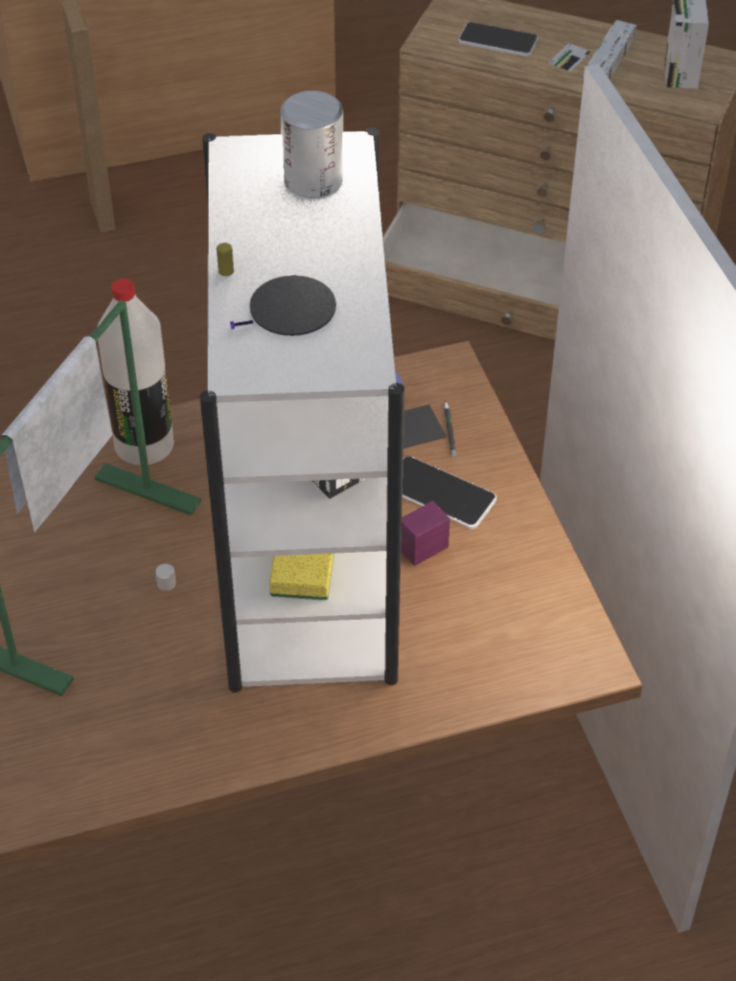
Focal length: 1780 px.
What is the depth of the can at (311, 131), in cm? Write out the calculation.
Physical size: about 12.6 cm
Endpoints: (311, 91), (313, 197)
Apparent size = sqrt((313 - 311)^2 + (197 - 91)^2) = 106 px
Distance = focal length * physical size / apparent size = 1780 * 12.6 / 106 = 211.6 cm
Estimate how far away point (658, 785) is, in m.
2.859
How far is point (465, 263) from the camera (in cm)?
403.1
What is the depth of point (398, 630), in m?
2.263
